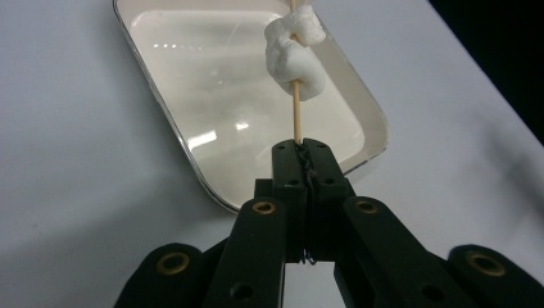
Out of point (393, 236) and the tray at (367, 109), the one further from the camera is the tray at (367, 109).
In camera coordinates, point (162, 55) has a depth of 16.0 cm.
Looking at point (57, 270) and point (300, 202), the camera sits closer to point (300, 202).
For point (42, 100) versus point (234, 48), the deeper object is point (234, 48).
